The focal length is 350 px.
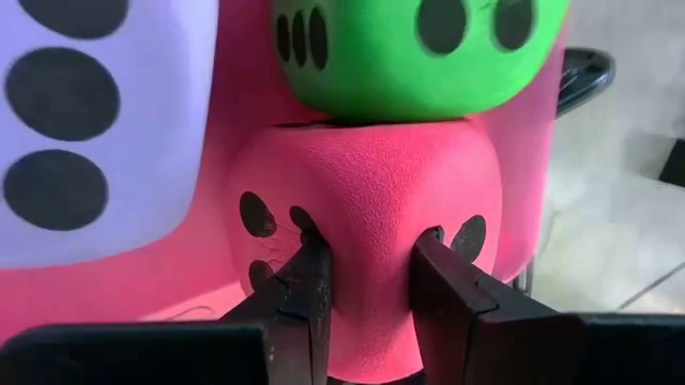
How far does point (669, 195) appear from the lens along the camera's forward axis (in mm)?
2259

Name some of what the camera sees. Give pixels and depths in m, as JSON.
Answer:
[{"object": "pink-red die", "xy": [364, 203], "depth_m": 0.089}]

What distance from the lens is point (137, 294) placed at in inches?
6.49

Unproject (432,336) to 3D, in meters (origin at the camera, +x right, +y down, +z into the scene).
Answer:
(0.021, 0.033, 0.079)

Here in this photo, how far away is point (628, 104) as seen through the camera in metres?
1.750

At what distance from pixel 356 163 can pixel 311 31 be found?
4.2 cm

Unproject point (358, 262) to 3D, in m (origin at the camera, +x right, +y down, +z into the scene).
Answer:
(0.004, 0.019, 0.089)

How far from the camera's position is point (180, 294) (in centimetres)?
17.4

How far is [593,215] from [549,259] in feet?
1.203

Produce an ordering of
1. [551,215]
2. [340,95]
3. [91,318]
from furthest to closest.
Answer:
[551,215], [91,318], [340,95]

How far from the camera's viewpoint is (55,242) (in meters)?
0.072

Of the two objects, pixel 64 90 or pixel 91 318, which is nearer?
pixel 64 90

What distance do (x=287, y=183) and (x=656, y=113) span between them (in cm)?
252.3

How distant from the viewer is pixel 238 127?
15.4 centimetres

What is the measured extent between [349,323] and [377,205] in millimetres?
34

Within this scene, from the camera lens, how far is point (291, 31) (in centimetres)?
11.1

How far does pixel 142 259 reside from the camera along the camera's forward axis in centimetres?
16.1

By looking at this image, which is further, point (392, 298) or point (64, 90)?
point (392, 298)
